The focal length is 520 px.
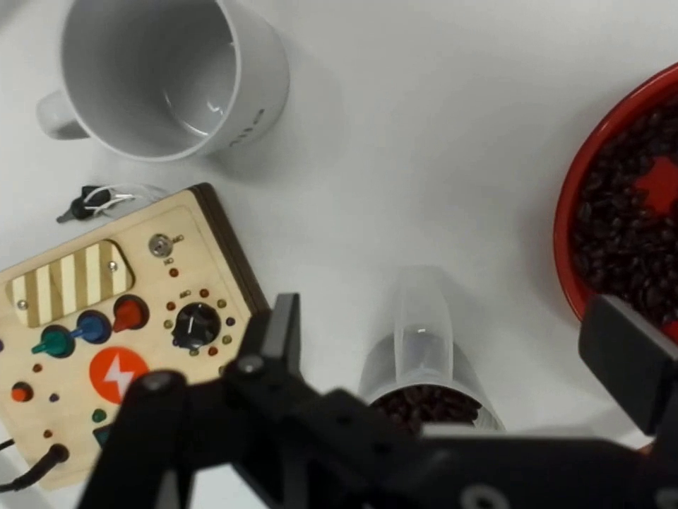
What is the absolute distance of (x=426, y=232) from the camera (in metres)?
0.318

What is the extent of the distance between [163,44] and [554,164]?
0.765 feet

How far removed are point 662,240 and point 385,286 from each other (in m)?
0.156

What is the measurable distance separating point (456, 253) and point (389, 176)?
6.3cm

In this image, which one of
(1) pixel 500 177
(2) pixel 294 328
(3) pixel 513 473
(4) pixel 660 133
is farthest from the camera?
(1) pixel 500 177

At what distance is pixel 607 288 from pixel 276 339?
0.718ft

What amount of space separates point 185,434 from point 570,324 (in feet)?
0.926

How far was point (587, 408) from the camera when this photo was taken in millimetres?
335

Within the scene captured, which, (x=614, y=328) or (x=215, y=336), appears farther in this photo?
(x=215, y=336)

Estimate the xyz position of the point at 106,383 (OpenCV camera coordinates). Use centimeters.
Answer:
(-15.2, 8.4, 33.9)

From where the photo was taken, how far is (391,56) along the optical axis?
0.294m

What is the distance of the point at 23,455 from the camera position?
1.203 feet

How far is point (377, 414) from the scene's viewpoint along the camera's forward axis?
0.309ft

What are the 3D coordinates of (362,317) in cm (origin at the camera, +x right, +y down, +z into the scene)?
(1.5, 4.1, 33.8)

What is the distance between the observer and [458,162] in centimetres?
30.5

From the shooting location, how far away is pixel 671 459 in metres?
0.081

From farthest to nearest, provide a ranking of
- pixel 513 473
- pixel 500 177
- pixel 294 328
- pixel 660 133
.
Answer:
pixel 500 177
pixel 660 133
pixel 294 328
pixel 513 473

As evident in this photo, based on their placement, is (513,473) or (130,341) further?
(130,341)

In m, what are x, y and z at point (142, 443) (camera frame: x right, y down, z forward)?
(-0.035, 0.034, 0.092)

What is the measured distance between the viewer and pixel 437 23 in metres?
0.287

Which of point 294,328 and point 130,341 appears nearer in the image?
point 294,328

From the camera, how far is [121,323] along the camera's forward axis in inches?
12.54

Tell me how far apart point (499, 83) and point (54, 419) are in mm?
359
